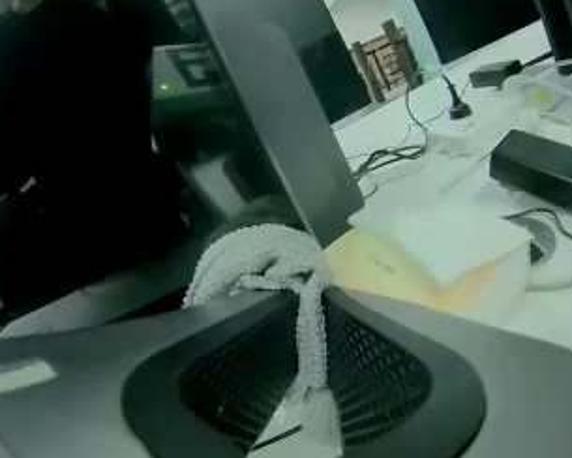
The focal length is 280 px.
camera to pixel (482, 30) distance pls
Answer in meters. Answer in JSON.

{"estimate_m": 0.375}

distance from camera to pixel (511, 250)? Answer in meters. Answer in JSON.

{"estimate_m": 0.136}

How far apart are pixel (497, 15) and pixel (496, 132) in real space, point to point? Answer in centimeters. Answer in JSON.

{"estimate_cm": 29.8}

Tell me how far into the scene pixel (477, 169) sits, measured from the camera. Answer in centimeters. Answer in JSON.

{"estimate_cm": 29.9}

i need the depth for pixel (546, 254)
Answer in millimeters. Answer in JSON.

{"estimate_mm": 158}

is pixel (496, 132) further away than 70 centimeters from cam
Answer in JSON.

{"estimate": false}

